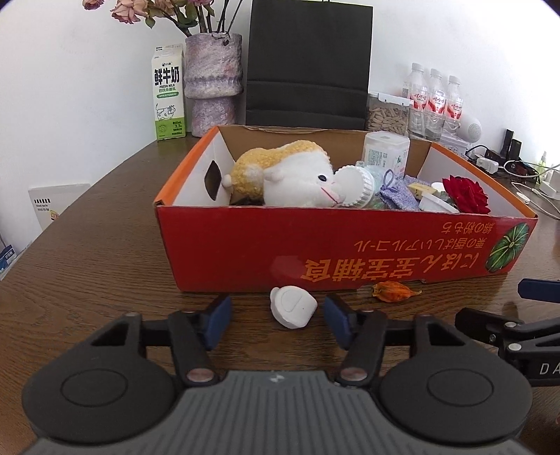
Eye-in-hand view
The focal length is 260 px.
Q: Is the wide white cap seen at x=292, y=305 or the milk carton seen at x=166, y=62 the larger object in real life?
A: the milk carton
Q: So in this shot, is the wide white cap seen at x=292, y=305 right or left of the milk carton seen at x=166, y=62?
A: right
Q: From the wide white cap seen at x=292, y=305, is the milk carton seen at x=166, y=62 down or up in the frame?
A: up
Q: In the image, is the milk carton seen at x=166, y=62 down or up with respect to the red cardboard box seen at x=220, y=247?
A: up
Q: The red cardboard box seen at x=220, y=247 is where the milk carton seen at x=166, y=62 needs to go. Does it have to move closer to the camera or farther from the camera?
A: closer
Q: Thinking about the wide white cap seen at x=292, y=305, would the milk carton seen at x=166, y=62 need to go farther away from the camera or closer to the camera to end up in the same spot?
A: closer
